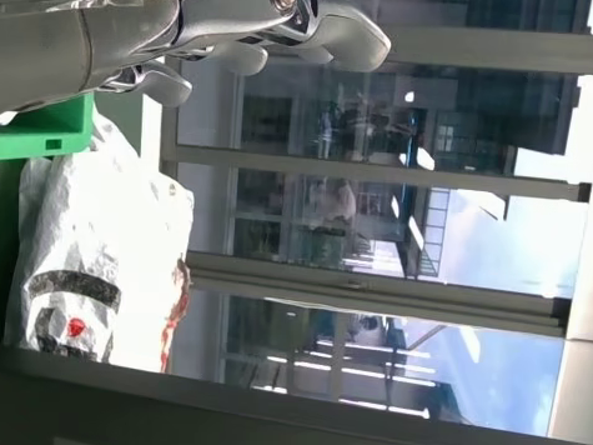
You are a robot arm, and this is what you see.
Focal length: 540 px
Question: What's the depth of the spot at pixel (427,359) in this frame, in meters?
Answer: around 2.41 metres

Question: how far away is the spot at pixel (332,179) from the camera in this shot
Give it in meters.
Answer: around 2.34 metres

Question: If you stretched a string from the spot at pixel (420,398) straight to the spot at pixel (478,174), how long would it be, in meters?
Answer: around 1.01 metres

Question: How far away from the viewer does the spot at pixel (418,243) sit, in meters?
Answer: around 2.33 metres

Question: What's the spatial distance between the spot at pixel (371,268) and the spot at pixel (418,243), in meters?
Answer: around 0.23 metres

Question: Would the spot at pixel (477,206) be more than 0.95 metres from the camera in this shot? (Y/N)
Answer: Y

